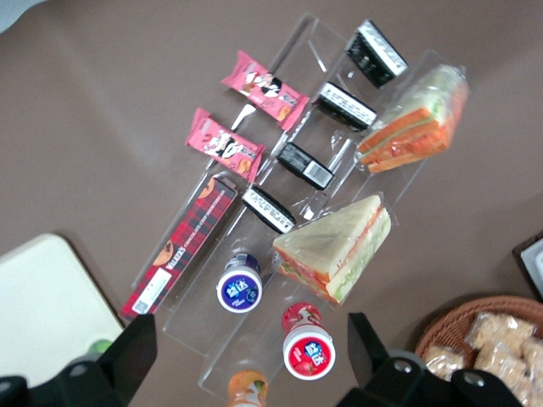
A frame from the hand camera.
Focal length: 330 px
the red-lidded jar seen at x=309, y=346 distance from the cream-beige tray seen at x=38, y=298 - 49.7 centimetres.
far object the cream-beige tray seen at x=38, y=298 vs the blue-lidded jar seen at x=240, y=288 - The cream-beige tray.
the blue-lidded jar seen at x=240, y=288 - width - 5.3 centimetres.
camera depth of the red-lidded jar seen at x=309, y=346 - 33.9 centimetres.
